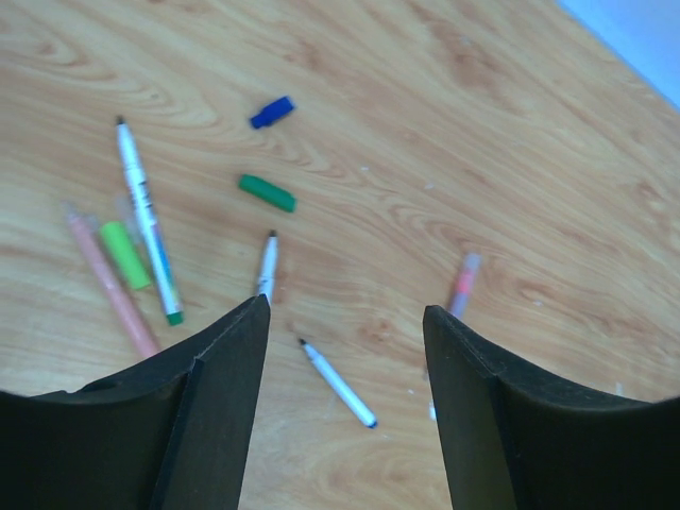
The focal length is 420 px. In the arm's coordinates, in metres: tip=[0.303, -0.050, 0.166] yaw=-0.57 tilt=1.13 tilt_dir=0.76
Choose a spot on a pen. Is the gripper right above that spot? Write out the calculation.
Pen: at (322, 366)
Going straight down, the gripper lands at: (246, 324)
Offset right in the image ~ 0.055 m
Offset up in the image ~ -0.028 m
Image right, in the arm's axes = (cos(yaw), sin(yaw)) = (cos(-0.57), sin(-0.57)) = (0.842, -0.540)
Image up, in the arm's axes = (-sin(yaw), cos(yaw)) = (0.540, 0.842)
Move = offset right * image right + offset up * image up = 0.055 * (0.842, -0.540) + (-0.028) * (0.540, 0.842) = (0.031, -0.053) m
Target = tip + move = (0.303, -0.050) + (0.031, -0.053) = (0.334, -0.103) m
Distance to move = sqrt(0.031**2 + (-0.053)**2) = 0.061 m
Lined up (within 0.02 m)? 0.061 >= 0.02, so no
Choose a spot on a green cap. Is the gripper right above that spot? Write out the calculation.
Green cap: at (114, 236)
Going straight down, the gripper lands at: (246, 324)
Offset right in the image ~ -0.085 m
Offset up in the image ~ 0.048 m
Image right, in the arm's axes = (cos(yaw), sin(yaw)) = (cos(-0.57), sin(-0.57)) = (0.842, -0.540)
Image up, in the arm's axes = (-sin(yaw), cos(yaw)) = (0.540, 0.842)
Move = offset right * image right + offset up * image up = -0.085 * (0.842, -0.540) + 0.048 * (0.540, 0.842) = (-0.046, 0.086) m
Target = tip + move = (0.303, -0.050) + (-0.046, 0.086) = (0.257, 0.036) m
Distance to move = sqrt((-0.046)**2 + 0.086**2) = 0.098 m
Lined up (within 0.02 m)? 0.098 >= 0.02, so no
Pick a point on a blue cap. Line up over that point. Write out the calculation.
Blue cap: at (282, 106)
Going straight down, the gripper lands at: (246, 324)
Offset right in the image ~ 0.010 m
Offset up in the image ~ 0.155 m
Image right, in the arm's axes = (cos(yaw), sin(yaw)) = (cos(-0.57), sin(-0.57)) = (0.842, -0.540)
Image up, in the arm's axes = (-sin(yaw), cos(yaw)) = (0.540, 0.842)
Move = offset right * image right + offset up * image up = 0.010 * (0.842, -0.540) + 0.155 * (0.540, 0.842) = (0.092, 0.125) m
Target = tip + move = (0.303, -0.050) + (0.092, 0.125) = (0.395, 0.075) m
Distance to move = sqrt(0.092**2 + 0.125**2) = 0.155 m
Lined up to begin with (within 0.02 m)? 0.155 >= 0.02, so no
